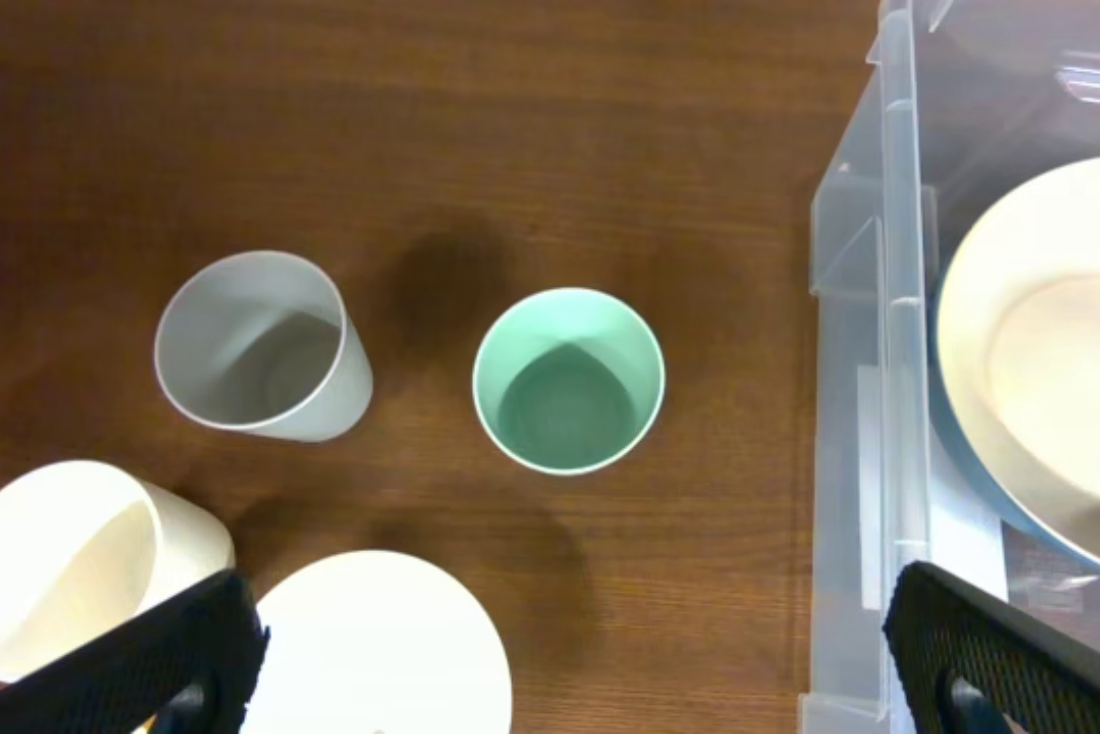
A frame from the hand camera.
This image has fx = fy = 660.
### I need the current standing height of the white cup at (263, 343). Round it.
9cm.

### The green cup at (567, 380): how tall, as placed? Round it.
8cm.

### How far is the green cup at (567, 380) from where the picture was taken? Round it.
35cm.

